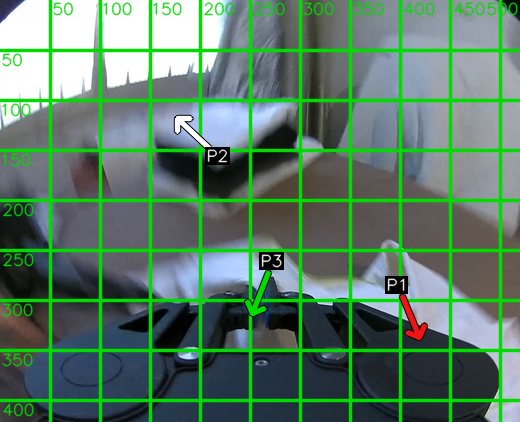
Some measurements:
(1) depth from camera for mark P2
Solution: 50.7 cm
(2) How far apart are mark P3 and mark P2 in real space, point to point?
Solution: 53.7 cm
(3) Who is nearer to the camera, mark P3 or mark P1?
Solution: Mark P1
